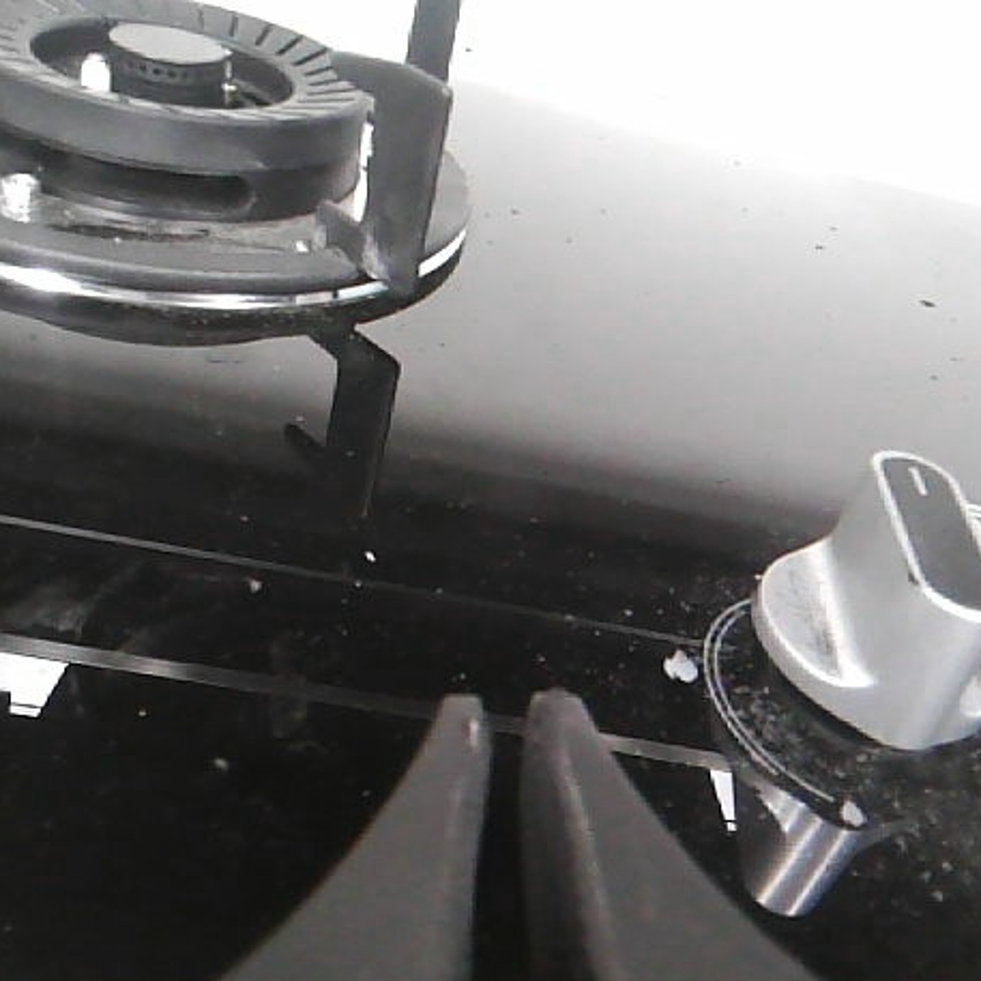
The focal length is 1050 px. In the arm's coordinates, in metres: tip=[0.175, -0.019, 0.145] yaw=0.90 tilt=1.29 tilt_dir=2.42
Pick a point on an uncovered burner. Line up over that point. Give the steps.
Uncovered burner: at (151, 129)
Going straight down, the gripper lands at: (451, 942)
Error right in the image ≈ -0.086 m
Error up in the image ≈ 0.183 m
Image right, in the arm's axes = (cos(yaw), sin(yaw)) = (cos(0.90), sin(0.90)) = (0.622, 0.783)
Image up, in the arm's axes = (-sin(yaw), cos(yaw)) = (-0.783, 0.622)
Move = error right · image right + error up · image up = -0.086 · (0.622, 0.783) + 0.183 · (-0.783, 0.622) = (-0.197, 0.046) m
New position = tip + move = (0.175, -0.019) + (-0.197, 0.046) = (-0.022, 0.027) m
Distance to move = √((-0.197)² + 0.046²) = 0.202 m
Lined up to begin with (within 0.02 m)? 0.202 ≥ 0.02, so no
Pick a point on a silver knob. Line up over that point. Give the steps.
Silver knob: at (894, 604)
Going straight down, the gripper lands at: (451, 942)
Error right in the image ≈ 0.062 m
Error up in the image ≈ 0.047 m
Image right, in the arm's axes = (cos(yaw), sin(yaw)) = (cos(0.90), sin(0.90)) = (0.622, 0.783)
Image up, in the arm's axes = (-sin(yaw), cos(yaw)) = (-0.783, 0.622)
Move = error right · image right + error up · image up = 0.062 · (0.622, 0.783) + 0.047 · (-0.783, 0.622) = (0.002, 0.078) m
New position = tip + move = (0.175, -0.019) + (0.002, 0.078) = (0.177, 0.059) m
Distance to move = √(0.002² + 0.078²) = 0.078 m
Lined up to begin with (within 0.02 m)? 0.078 ≥ 0.02, so no
